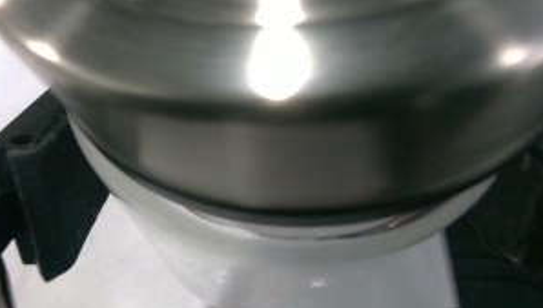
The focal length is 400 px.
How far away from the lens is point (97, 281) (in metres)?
0.179

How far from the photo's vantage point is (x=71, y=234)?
0.081 metres

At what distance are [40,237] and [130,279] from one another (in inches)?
4.55

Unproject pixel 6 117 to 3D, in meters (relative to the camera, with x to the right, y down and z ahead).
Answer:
(-0.152, -0.021, 0.215)

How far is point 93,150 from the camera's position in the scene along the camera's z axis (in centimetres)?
7.9

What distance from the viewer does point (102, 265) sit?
0.599 ft

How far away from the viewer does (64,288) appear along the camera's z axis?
175 millimetres

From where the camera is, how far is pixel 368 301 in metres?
0.191

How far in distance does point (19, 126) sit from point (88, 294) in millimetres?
126

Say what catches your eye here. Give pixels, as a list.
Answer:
- jar (299,274)

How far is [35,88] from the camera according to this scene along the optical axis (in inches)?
8.91

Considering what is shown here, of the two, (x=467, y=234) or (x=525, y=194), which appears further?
(x=467, y=234)

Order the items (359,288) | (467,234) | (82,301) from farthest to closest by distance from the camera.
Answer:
(467,234) → (359,288) → (82,301)

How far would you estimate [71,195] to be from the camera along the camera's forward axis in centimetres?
8.0

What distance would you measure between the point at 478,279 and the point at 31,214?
210mm

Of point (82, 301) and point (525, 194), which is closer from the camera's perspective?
point (525, 194)

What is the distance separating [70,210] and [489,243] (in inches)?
3.58

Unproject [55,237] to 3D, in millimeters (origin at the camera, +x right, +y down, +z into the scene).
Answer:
(-43, 17, 76)
